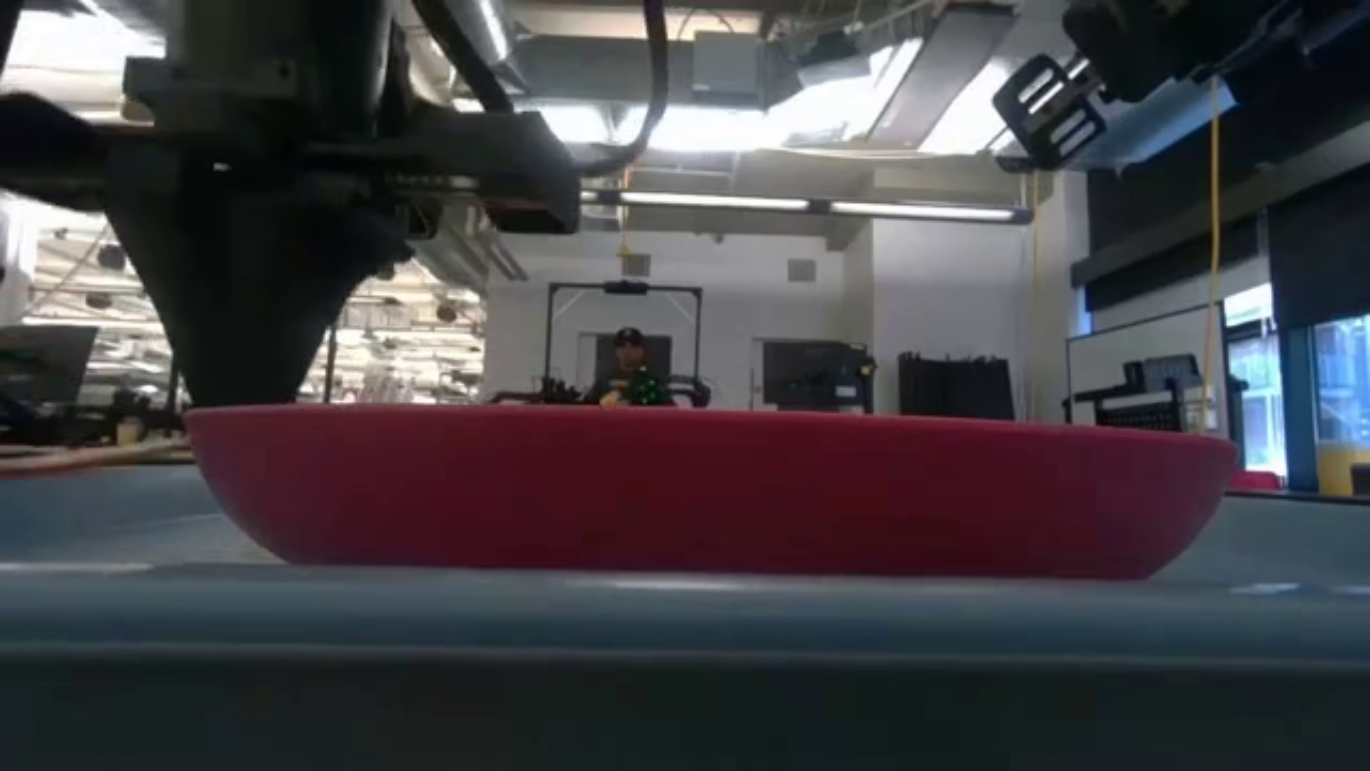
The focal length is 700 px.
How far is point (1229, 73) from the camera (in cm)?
40.9
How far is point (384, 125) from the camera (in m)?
0.237
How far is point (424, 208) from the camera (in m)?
0.268
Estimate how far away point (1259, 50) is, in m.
0.381
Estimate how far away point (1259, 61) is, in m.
0.398
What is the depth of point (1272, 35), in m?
0.370
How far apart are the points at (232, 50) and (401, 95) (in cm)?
5.6
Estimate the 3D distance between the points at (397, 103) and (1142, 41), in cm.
30.5
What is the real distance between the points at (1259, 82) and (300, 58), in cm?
49.0
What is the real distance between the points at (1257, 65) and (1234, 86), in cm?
1.4
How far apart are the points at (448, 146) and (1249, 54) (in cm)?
43.3
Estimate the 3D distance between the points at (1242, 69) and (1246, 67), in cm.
0.2
